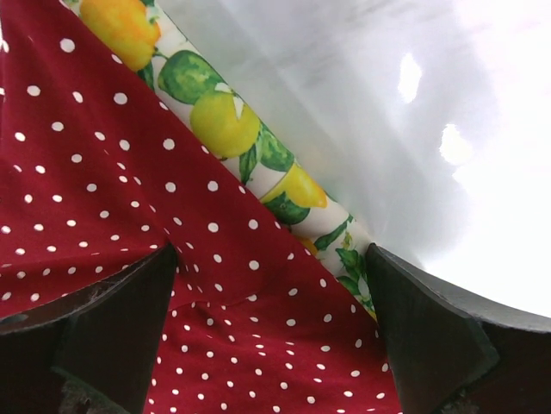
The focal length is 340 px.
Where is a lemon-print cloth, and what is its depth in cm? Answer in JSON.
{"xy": [133, 28], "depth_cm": 11.0}
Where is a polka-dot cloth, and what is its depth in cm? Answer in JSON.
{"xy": [108, 181], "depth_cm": 13.3}
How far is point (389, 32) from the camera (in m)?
0.107
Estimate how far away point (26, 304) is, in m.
0.146
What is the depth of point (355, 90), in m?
0.118
